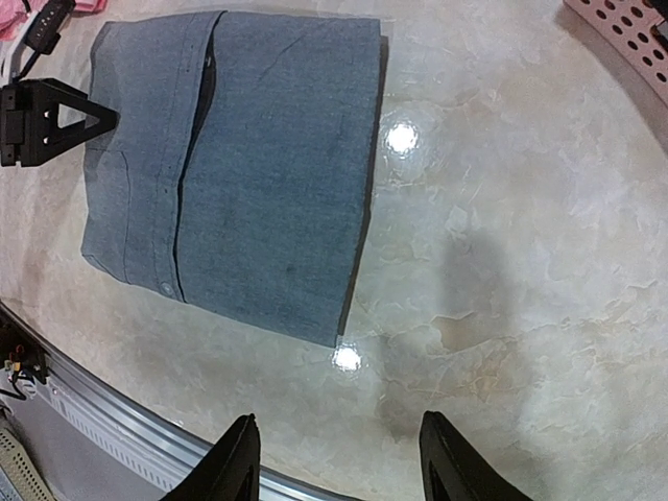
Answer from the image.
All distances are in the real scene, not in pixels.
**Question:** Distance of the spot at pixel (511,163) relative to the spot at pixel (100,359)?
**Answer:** 462 millimetres

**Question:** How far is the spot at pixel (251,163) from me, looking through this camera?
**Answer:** 223 millimetres

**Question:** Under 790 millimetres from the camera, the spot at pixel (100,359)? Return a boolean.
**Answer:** true

